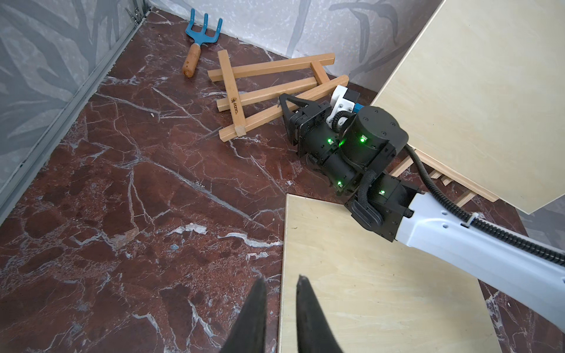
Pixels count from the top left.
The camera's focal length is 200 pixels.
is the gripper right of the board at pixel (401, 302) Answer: No.
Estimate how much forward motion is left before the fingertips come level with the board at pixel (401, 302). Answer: Around 15.8 centimeters forward.
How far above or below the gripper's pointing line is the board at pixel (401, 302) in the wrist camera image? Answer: Target offset 26.2 centimeters down.
